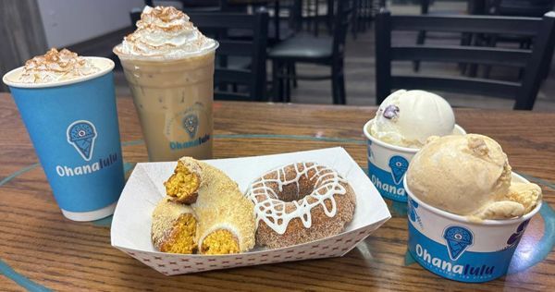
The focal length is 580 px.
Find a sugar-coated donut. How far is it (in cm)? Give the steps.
Position in the image: (203, 212)
Opposite edges: (165, 198), (253, 235)
Span in the image = √((253 - 165)² + (235 - 198)²) = 95 px
Physical span ≈ 7.6 cm
Depth = focal length · physical span / span in the image = 580 · 7.6 / 95 = 46.4 cm
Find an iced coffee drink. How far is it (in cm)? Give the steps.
Position in the image: (171, 82)
Opposite edges: (158, 6), (182, 154)
Span in the image = √((182 - 158)² + (154 - 6)²) = 150 px
Physical span ≈ 14.3 cm
Depth = focal length · physical span / span in the image = 580 · 14.3 / 150 = 55.3 cm
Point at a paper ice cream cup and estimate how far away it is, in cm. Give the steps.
Position in the image: (462, 241)
Opposite edges: (409, 235), (515, 247)
Span in the image = √((515 - 409)² + (247 - 235)²) = 107 px
Physical span ≈ 7.8 cm
Depth = focal length · physical span / span in the image = 580 · 7.8 / 107 = 42.3 cm
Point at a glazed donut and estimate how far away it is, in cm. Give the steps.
Position in the image: (301, 204)
Opposite edges: (254, 213), (354, 194)
Span in the image = √((354 - 254)² + (213 - 194)²) = 102 px
Physical span ≈ 8.1 cm
Depth = focal length · physical span / span in the image = 580 · 8.1 / 102 = 46.1 cm
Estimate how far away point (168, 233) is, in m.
0.441
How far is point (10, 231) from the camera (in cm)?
50.2
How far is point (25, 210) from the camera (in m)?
0.535
